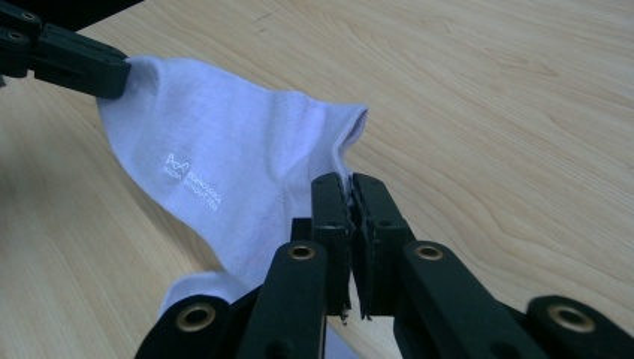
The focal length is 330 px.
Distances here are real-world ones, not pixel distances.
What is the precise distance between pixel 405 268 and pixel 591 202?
0.198 meters

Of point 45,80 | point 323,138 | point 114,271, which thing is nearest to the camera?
point 323,138

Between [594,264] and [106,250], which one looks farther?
[106,250]

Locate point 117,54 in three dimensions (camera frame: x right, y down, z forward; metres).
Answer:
(-0.112, -0.070, 0.181)

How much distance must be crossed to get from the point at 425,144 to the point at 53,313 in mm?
253

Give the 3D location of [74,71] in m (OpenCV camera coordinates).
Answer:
(-0.126, -0.056, 0.168)

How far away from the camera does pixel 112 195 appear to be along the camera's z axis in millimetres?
226

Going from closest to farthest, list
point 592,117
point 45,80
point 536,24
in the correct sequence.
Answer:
point 45,80 < point 592,117 < point 536,24

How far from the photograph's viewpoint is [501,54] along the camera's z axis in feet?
0.935

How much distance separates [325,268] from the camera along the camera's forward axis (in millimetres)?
65

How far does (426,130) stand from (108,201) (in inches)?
9.13

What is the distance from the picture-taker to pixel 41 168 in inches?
9.68

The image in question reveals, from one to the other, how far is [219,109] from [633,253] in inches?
9.40

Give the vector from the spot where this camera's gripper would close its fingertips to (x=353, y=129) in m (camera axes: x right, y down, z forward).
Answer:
(0.006, -0.026, 0.016)

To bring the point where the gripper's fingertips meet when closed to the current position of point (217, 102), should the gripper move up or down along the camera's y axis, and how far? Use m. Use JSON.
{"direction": "up", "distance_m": 0.047}

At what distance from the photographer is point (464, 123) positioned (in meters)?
0.242

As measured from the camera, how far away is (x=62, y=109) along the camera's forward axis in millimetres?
284

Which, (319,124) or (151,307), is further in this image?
(151,307)

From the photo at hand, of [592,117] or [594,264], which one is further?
[592,117]

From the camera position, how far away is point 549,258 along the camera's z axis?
0.180m

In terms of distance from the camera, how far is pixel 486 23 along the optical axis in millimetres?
314

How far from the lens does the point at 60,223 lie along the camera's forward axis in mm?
216

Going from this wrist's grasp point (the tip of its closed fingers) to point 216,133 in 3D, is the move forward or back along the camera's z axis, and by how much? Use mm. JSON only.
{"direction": "forward", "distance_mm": 54}

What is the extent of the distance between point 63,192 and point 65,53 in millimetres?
115

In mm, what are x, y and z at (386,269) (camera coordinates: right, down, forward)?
(16, 21, 75)

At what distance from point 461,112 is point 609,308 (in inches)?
5.85

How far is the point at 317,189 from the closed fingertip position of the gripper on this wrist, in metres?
0.020
